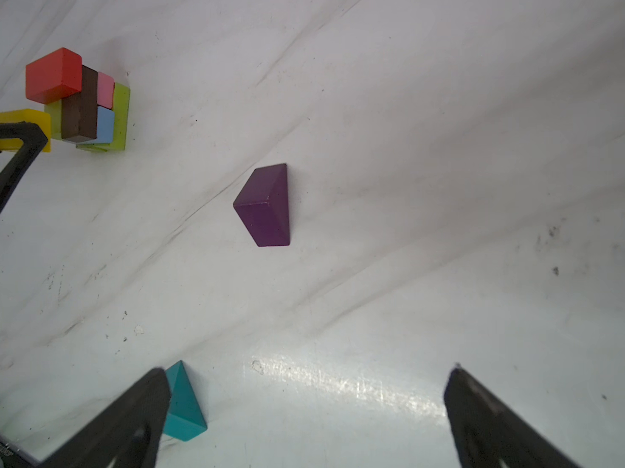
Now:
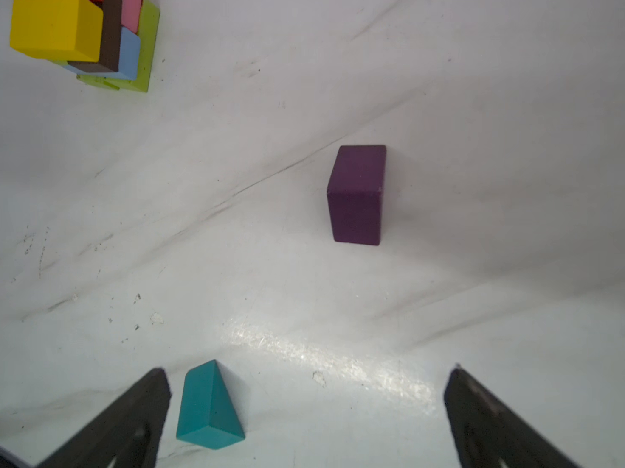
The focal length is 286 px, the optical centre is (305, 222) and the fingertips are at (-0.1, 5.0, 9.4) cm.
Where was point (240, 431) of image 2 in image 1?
[204, 422]
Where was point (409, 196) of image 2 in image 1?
[307, 201]
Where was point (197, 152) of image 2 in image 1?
[159, 190]
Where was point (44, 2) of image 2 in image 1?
[42, 99]
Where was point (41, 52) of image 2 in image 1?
[47, 134]
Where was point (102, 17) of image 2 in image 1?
[81, 102]
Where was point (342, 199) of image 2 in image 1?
[246, 210]
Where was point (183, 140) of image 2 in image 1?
[149, 182]
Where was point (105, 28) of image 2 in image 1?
[84, 109]
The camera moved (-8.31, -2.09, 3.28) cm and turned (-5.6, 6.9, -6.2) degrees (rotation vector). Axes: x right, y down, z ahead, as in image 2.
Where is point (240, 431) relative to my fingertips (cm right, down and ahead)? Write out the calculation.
In image 1: (204, 422)
Lens distortion: small
Corrected for the turn = (204, 422) rotated by (5.6, -6.9, 6.2) degrees = (151, 379)
Disparity in x = 151 - 240 = -89 px
Pixels from centre = 151 - 305 = -154 px
Depth = (focal length * move right - pixels from centre * move ahead) / disparity = (286 * (-8.31) - (-154) * 3.28) / (-89) = (-2376.66 - (-505.12)) / (-89) = -1871.54 / (-89) = 21.0 cm
Right of the camera: about -4.7 cm
Down from the camera: about 14.4 cm
From the fingertips = (right, down, depth) - fingertips = (-4.7, 14.4, 21.0) - (-0.1, 5.0, 9.4) = (-4.6, 9.4, 11.6) cm
If I closed now, would that point be between the fingertips? no
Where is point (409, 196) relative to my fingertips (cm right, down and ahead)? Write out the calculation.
In image 1: (307, 201)
Lens distortion: small
Corrected for the turn = (307, 201) rotated by (5.6, -6.9, 6.2) degrees = (276, 171)
Disparity in x = 276 - 409 = -133 px
Pixels from centre = 276 - 305 = -29 px
Depth = (focal length * move right - pixels from centre * move ahead) / disparity = (286 * (-8.31) - (-29) * 3.28) / (-133) = (-2376.66 - (-95.12)) / (-133) = -2281.54 / (-133) = 17.2 cm
Right of the camera: about 6.3 cm
Down from the camera: about -1.4 cm
From the fingertips = (right, down, depth) - fingertips = (6.3, -1.4, 17.2) - (-0.1, 5.0, 9.4) = (6.4, -6.4, 7.8) cm
If I closed now, would that point be between the fingertips? no
